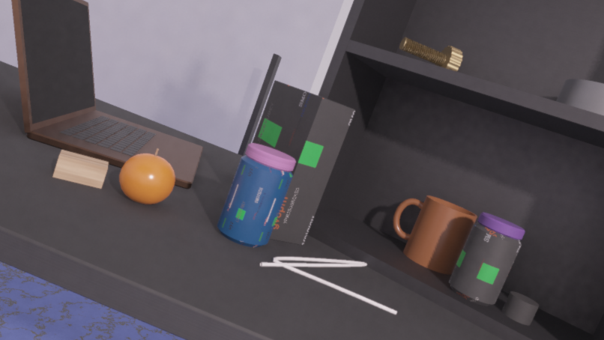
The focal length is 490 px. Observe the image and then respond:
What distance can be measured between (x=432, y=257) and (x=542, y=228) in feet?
0.60

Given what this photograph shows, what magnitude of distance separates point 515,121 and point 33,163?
27.69 inches

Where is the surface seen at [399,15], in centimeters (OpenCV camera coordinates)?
(16.8, -26.6, 84.5)

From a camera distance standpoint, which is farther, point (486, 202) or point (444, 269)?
point (486, 202)

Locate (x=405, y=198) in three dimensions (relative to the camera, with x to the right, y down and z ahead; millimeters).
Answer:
(184, 50, 871)

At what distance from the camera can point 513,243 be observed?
645 mm

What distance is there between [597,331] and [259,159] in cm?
54.6

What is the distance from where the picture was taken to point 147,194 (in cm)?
59.0

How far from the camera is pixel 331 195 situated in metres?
0.90

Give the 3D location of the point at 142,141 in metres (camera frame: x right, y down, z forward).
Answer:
(-0.294, -0.053, 0.907)

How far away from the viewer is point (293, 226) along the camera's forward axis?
673 millimetres

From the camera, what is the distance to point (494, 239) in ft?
2.12

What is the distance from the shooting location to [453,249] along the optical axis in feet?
2.45

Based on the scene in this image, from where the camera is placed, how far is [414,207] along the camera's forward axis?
0.86 meters

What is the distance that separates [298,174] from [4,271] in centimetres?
162.0

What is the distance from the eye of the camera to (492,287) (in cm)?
65.3

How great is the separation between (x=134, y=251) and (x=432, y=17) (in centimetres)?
65.2

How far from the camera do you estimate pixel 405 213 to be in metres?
0.87

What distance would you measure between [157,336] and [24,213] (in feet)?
4.68
